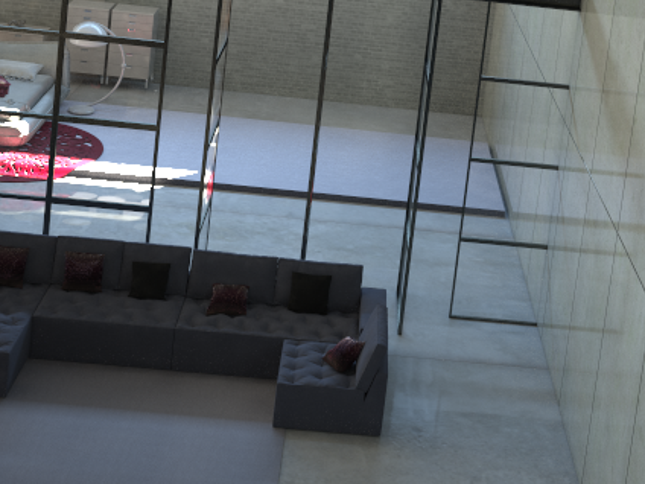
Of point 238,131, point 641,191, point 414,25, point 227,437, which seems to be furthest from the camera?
point 414,25

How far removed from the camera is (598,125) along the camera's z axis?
478 inches

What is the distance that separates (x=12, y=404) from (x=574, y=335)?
4.98 meters

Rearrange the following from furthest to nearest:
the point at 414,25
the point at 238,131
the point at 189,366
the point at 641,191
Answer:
1. the point at 414,25
2. the point at 238,131
3. the point at 189,366
4. the point at 641,191

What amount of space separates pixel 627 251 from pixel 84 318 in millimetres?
5223

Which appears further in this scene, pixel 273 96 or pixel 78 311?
pixel 273 96

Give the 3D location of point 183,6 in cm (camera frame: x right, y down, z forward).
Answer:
(-228, -375, 2170)

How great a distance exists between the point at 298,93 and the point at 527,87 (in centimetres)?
868

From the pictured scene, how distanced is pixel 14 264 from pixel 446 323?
4.46 m

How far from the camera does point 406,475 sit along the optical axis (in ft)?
39.1

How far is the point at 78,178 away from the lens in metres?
14.4

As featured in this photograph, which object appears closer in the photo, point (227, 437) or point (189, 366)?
point (227, 437)

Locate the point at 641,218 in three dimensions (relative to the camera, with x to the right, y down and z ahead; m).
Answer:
(2.42, -0.16, 10.24)

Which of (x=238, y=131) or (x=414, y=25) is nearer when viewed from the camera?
(x=238, y=131)

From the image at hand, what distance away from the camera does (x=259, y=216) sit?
17088 millimetres

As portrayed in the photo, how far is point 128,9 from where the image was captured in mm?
13761

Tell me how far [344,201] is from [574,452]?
634 cm

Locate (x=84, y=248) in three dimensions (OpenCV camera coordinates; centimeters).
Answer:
(-230, 3, 1367)

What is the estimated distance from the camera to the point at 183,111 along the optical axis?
68.5ft

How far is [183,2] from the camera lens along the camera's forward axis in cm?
2167

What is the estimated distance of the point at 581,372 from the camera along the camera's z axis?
40.0 feet

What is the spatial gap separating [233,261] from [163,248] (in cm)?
69

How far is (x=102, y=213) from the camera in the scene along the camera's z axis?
1457 centimetres
